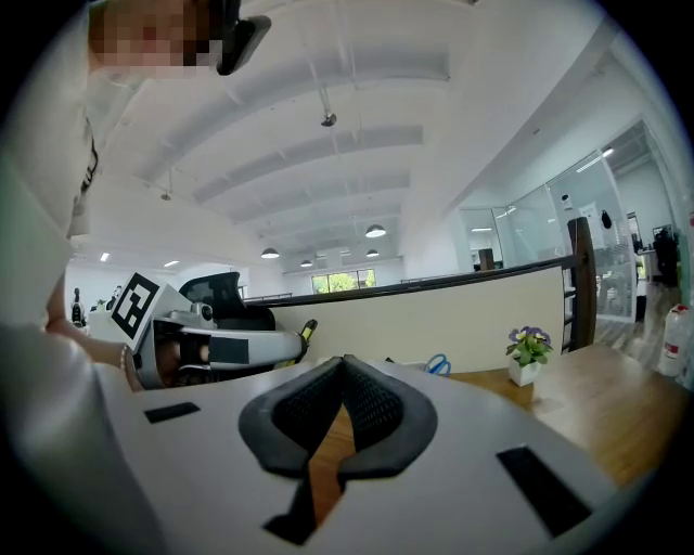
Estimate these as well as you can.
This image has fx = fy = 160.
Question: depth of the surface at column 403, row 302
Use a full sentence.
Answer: From the look of it, the surface at column 403, row 302 is 1.9 feet from the camera.

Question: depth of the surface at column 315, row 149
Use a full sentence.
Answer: From the look of it, the surface at column 315, row 149 is 8.8 feet from the camera.

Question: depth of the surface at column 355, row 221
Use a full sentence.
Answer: From the look of it, the surface at column 355, row 221 is 16.9 feet from the camera.

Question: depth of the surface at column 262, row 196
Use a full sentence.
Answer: From the look of it, the surface at column 262, row 196 is 12.2 feet from the camera.

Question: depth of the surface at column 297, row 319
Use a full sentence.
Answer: From the look of it, the surface at column 297, row 319 is 2.1 feet from the camera.

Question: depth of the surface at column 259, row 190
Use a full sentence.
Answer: From the look of it, the surface at column 259, row 190 is 11.4 feet from the camera.

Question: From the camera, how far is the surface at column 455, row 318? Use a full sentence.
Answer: The surface at column 455, row 318 appears at a camera distance of 1.8 feet.

